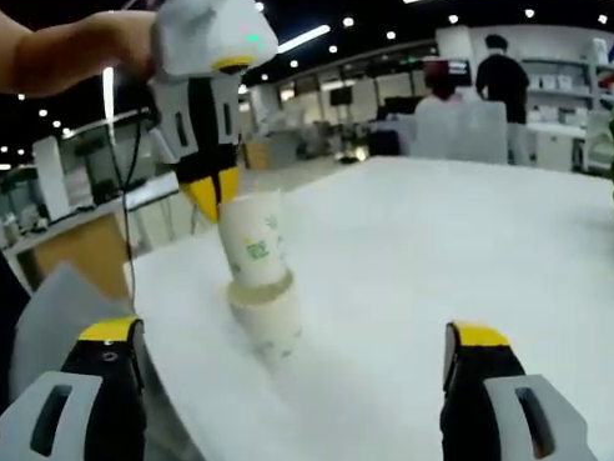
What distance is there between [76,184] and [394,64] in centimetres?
766.0

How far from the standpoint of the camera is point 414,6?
2975mm

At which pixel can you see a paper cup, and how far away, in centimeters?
(255,235), 22.8 centimeters

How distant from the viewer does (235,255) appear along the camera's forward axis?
23.6 cm

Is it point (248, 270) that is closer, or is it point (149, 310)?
point (248, 270)

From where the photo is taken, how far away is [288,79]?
5236 mm

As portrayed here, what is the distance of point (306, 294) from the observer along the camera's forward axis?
405 millimetres

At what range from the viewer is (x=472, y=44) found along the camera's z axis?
10.670 ft

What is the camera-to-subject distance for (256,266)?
0.238 m

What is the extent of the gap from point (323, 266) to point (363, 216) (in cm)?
22.3

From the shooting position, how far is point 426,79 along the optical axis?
235.1 cm

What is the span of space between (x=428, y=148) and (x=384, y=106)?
13.474ft

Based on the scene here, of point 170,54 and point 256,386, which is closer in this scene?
point 170,54

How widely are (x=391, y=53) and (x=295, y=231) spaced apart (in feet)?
18.318

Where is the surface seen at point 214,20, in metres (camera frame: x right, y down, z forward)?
(-0.049, -0.112, 0.102)

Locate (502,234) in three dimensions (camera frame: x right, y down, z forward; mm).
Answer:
(395, 17, 428)

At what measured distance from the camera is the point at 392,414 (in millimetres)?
199

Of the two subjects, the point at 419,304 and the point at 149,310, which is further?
the point at 149,310
